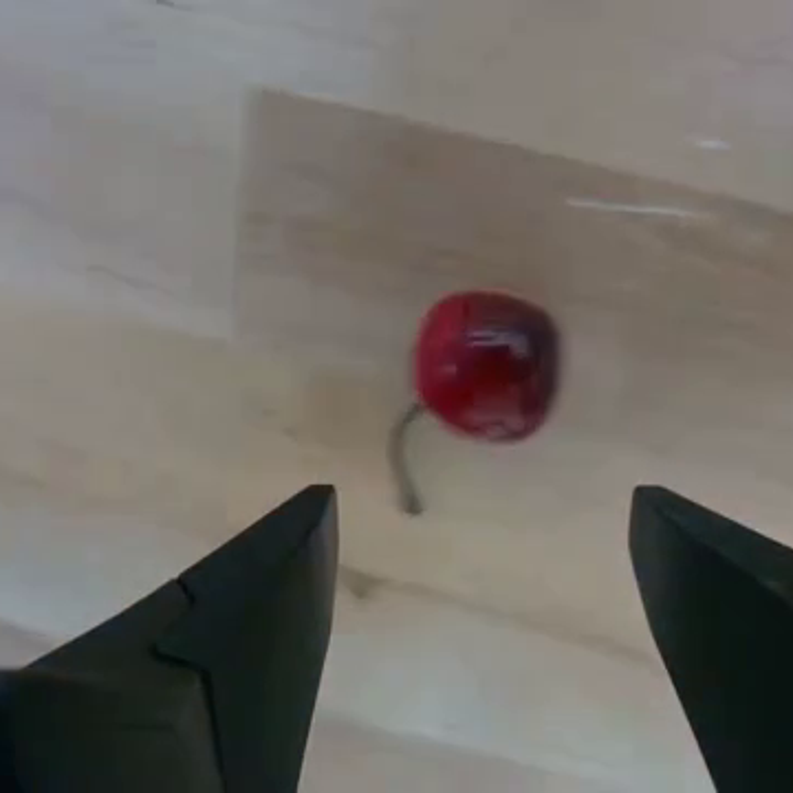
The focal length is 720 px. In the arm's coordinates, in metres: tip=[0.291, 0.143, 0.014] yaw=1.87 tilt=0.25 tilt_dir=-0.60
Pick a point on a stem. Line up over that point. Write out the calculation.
Stem: at (399, 459)
Going straight down, the gripper lands at: (518, 450)
Offset right in the image ≈ -0.020 m
Offset up in the image ≈ -0.004 m
Image right, in the arm's axes = (cos(yaw), sin(yaw)) = (cos(1.87), sin(1.87)) = (-0.295, 0.956)
Image up, in the arm's axes = (-sin(yaw), cos(yaw)) = (-0.956, -0.295)
Move = offset right × image right + offset up × image up = -0.020 × (-0.295, 0.956) + (-0.004) × (-0.956, -0.295) = (0.010, -0.018) m
New position = tip + move = (0.291, 0.143) + (0.010, -0.018) = (0.301, 0.125) m
Length of the move = √(0.010² + (-0.018)²) = 0.021 m
Lined up before moving (within 0.02 m)? 0.021 ≥ 0.02, so no
